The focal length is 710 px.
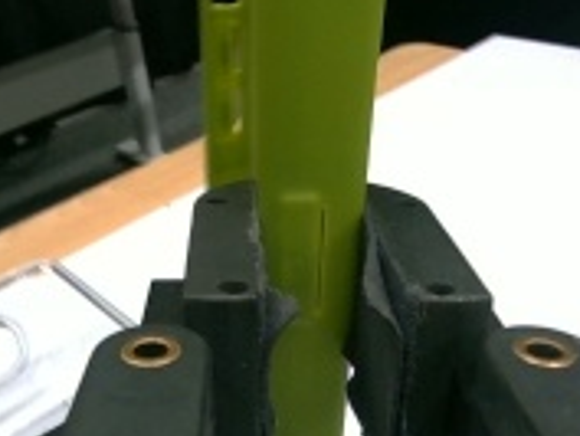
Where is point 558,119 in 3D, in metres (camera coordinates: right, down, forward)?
(0.195, -0.071, 0.534)

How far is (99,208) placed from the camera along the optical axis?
0.51 metres

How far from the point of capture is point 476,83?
60.9cm

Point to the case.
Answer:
(306, 126)

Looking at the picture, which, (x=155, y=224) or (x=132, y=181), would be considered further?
(x=132, y=181)

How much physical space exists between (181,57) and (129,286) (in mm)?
2180

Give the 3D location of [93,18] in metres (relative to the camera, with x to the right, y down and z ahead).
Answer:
(-0.529, -0.534, 1.926)

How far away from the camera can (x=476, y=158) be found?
1.613ft

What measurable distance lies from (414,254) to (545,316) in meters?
0.28

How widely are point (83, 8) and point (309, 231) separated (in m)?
1.97

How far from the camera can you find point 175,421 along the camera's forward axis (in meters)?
0.06

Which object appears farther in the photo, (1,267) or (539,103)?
(539,103)

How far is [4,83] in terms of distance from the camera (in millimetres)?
1693

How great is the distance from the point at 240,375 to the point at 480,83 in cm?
56.5

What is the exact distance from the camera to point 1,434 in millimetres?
301

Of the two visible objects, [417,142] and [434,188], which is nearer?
[434,188]

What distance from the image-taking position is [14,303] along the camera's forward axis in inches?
15.17

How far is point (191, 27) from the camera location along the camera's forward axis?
2.46 metres
